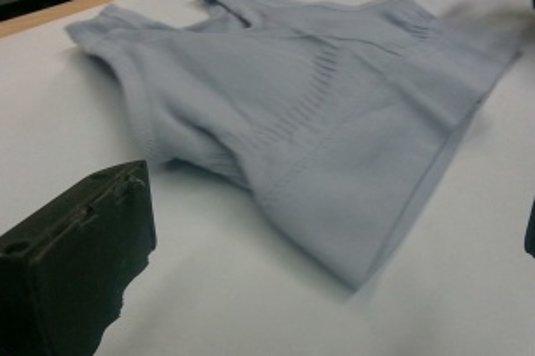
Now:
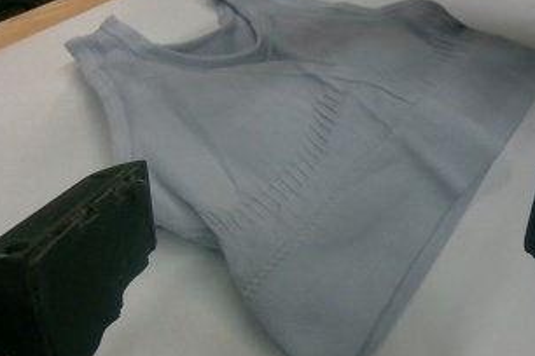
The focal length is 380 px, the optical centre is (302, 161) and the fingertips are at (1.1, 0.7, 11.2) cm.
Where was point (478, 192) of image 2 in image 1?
[465, 137]
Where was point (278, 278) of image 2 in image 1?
[298, 187]
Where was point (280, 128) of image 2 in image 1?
[285, 75]
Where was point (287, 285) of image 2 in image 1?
[306, 195]
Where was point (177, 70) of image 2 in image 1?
[183, 33]
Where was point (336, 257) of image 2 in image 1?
[348, 175]
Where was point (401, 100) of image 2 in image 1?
[392, 53]
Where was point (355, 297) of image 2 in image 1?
[369, 209]
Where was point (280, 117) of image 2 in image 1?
[284, 67]
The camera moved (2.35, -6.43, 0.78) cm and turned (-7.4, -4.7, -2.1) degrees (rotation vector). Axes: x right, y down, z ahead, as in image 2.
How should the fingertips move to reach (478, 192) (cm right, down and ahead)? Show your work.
Match in image 1: (465, 137)
Lens distortion: small
With the camera's turn undone = (465, 137) rotated by (7.4, 4.7, 2.1) degrees = (508, 92)
Parallax in y = 92 - 192 = -100 px
Pixels from centre = 92 - 161 = -69 px
Depth = (focal length × move down - pixels from centre × move ahead) / parallax = (380 × (-6.43) - (-69) × 0.78) / (-100) = (-2443.4 - (-53.82)) / (-100) = -2389.58 / (-100) = 23.9 cm
Right of the camera = (x - centre x) × depth / focal length = (478 - 302) × 23.9 / 380 = 11.1 cm
Down from the camera = (y - centre y) × depth / focal length = (192 - 161) × 23.9 / 380 = 1.9 cm
From the fingertips = (right, down, depth) - fingertips = (11.1, 1.9, 23.9) - (1.1, 0.7, 11.2) = (10.0, 1.2, 12.7) cm
Is that point where the fingertips would close? no
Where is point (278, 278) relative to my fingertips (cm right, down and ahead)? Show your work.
Match in image 1: (298, 187)
Lens distortion: small
With the camera's turn undone = (298, 187) rotated by (7.4, 4.7, 2.1) degrees = (329, 138)
Parallax in y = 138 - 278 = -140 px
Pixels from centre = 138 - 161 = -23 px
Depth = (focal length × move down - pixels from centre × move ahead) / parallax = (380 × (-6.43) - (-23) × 0.78) / (-140) = (-2443.4 - (-17.94)) / (-140) = -2425.46 / (-140) = 17.3 cm
Right of the camera = (x - centre x) × depth / focal length = (278 - 302) × 17.3 / 380 = -1.1 cm
Down from the camera = (y - centre y) × depth / focal length = (278 - 161) × 17.3 / 380 = 5.3 cm
From the fingertips = (right, down, depth) - fingertips = (-1.1, 5.3, 17.3) - (1.1, 0.7, 11.2) = (-2.2, 4.6, 6.1) cm
Is that point where the fingertips would close? no
